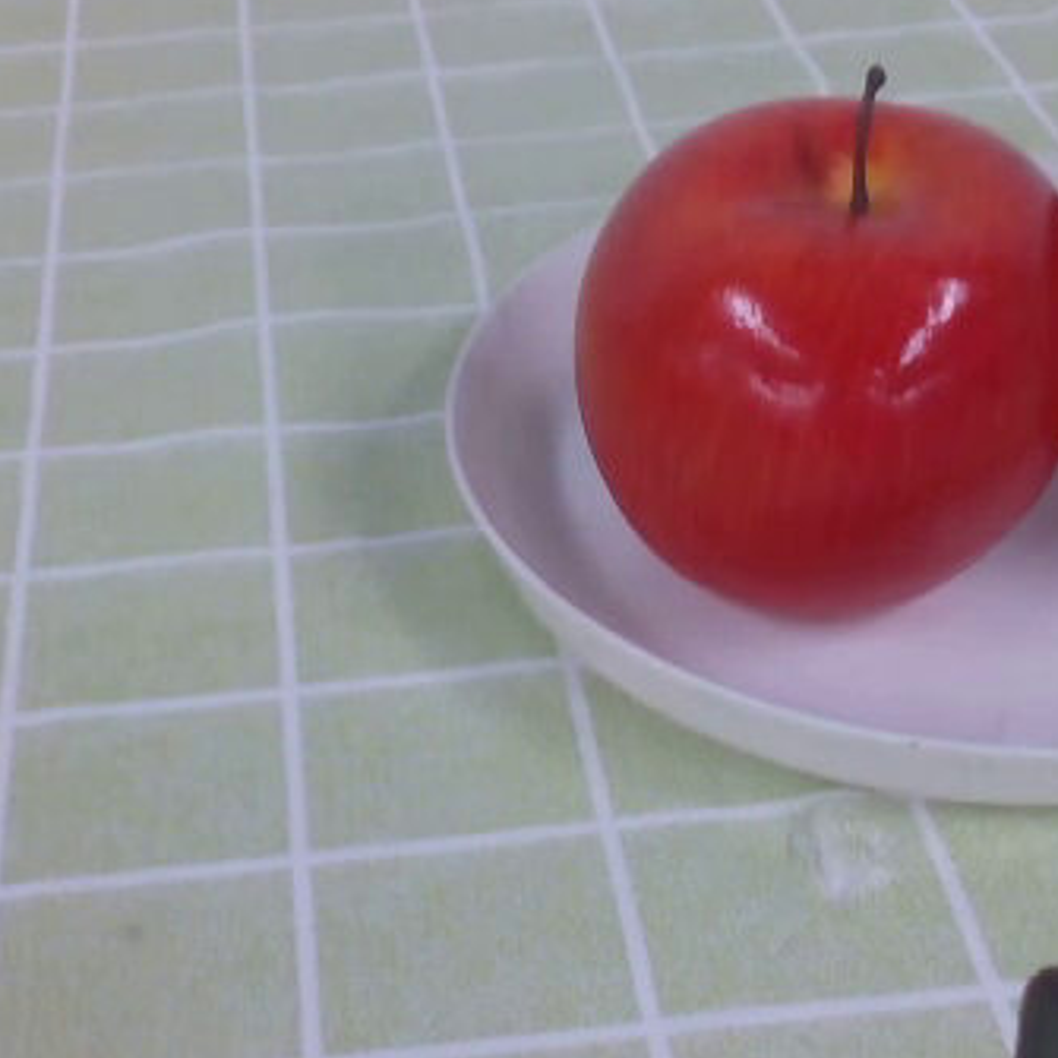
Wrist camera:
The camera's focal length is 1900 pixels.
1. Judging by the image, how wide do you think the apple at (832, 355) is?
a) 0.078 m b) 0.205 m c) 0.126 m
a)
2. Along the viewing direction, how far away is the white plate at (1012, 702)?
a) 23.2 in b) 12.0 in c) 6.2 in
b)
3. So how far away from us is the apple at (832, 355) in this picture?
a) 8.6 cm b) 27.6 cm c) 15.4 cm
b)
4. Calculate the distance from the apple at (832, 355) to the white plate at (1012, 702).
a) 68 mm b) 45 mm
a)
